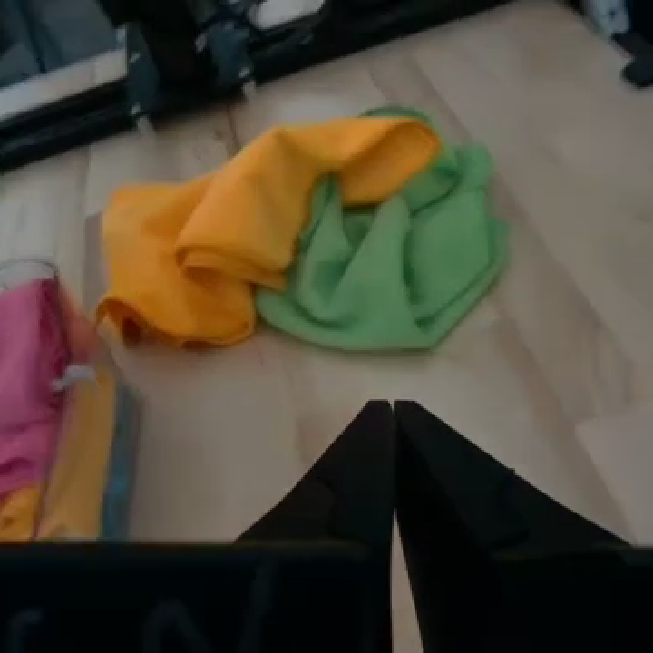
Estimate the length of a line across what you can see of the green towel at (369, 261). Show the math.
Actual size ~ 14.3 cm
Endpoints: (288, 279), (504, 233)
Size in the image = sqrt((504 - 288)**2 + (279 - 233)**2) = 221 px
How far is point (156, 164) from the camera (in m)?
0.534
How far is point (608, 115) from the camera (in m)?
0.450
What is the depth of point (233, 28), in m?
0.597
